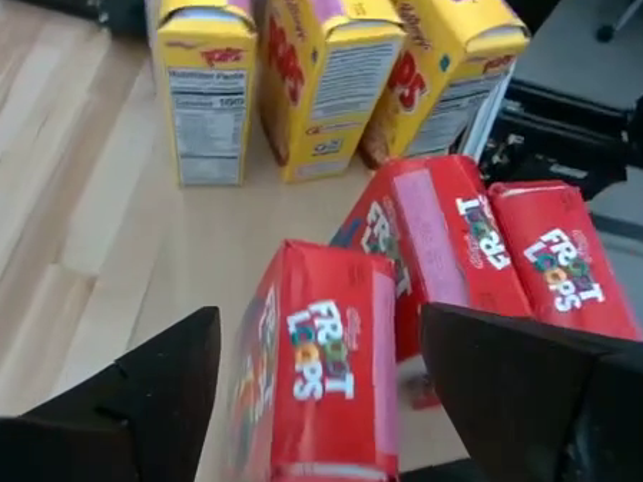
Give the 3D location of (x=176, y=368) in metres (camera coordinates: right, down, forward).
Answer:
(-0.025, 0.022, 0.077)

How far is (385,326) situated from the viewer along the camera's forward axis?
0.146 meters

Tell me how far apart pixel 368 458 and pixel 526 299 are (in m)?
0.077

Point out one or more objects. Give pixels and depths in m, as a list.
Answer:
- red box [314,371]: 0.133 m

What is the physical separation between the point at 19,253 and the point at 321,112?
322 millimetres

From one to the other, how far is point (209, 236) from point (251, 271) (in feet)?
0.109

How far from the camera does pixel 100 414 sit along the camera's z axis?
0.195 feet

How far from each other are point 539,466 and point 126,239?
40.7 centimetres

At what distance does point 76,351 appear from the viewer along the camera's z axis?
0.377 metres

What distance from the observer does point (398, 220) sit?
6.63 inches

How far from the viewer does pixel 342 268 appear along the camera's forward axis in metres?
0.150

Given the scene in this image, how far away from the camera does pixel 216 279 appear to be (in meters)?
0.271

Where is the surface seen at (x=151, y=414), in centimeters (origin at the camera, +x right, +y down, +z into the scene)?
(-2.5, 2.6, 6.7)

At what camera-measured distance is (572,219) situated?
18.1cm

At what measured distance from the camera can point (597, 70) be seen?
2.121 meters

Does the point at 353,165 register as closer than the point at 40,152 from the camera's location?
Yes

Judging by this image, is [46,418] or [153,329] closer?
[46,418]

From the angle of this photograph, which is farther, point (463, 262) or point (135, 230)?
point (135, 230)
